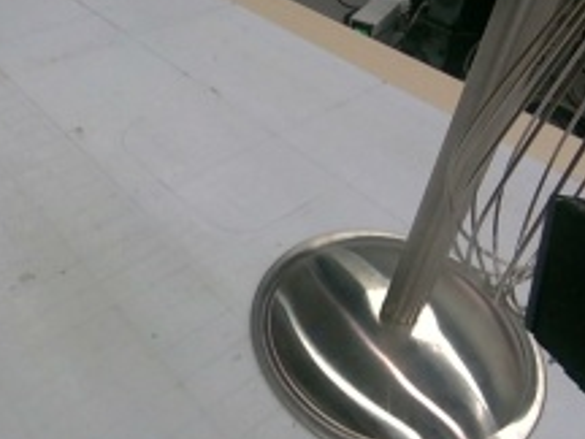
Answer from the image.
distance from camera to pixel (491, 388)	11.7 inches
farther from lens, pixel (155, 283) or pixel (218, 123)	pixel (218, 123)
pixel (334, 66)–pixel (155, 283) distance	11.3 inches
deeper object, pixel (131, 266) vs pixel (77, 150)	pixel (77, 150)
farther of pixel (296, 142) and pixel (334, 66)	pixel (334, 66)
